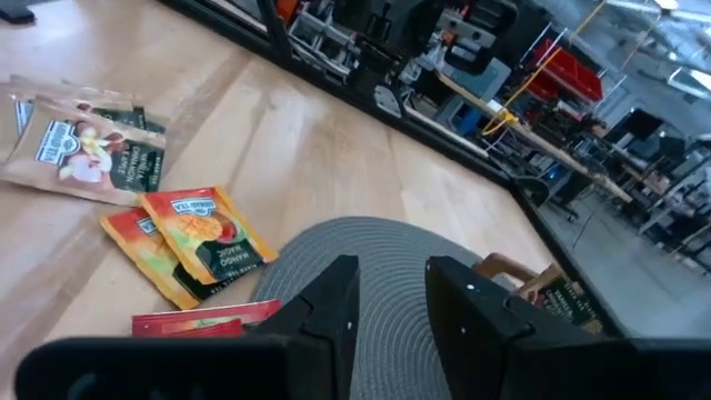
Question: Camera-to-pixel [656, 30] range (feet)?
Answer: 12.5

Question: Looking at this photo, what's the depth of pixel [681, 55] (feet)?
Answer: 12.5

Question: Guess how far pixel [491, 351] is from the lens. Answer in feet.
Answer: 0.2

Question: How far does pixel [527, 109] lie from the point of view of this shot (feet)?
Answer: 8.6

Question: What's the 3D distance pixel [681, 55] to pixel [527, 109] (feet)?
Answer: 8.8

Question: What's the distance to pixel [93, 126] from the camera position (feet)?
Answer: 0.8

